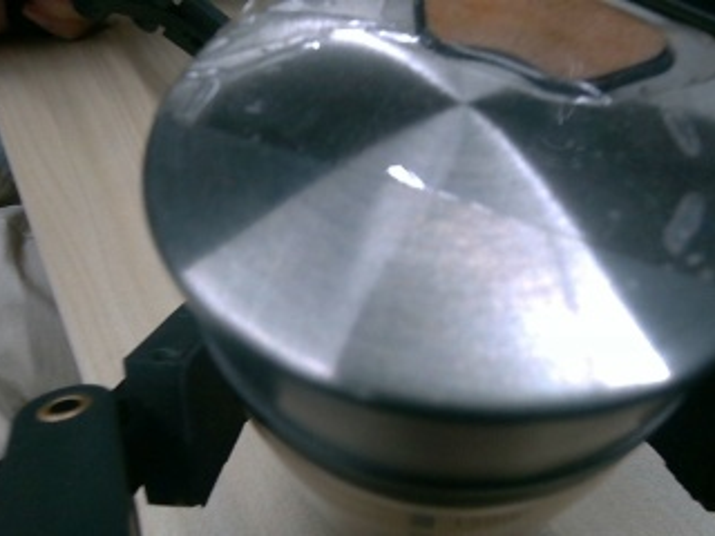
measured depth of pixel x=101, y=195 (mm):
235
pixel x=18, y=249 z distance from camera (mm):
251
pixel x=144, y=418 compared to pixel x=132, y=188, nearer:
pixel x=144, y=418
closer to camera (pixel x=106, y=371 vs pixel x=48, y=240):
pixel x=106, y=371
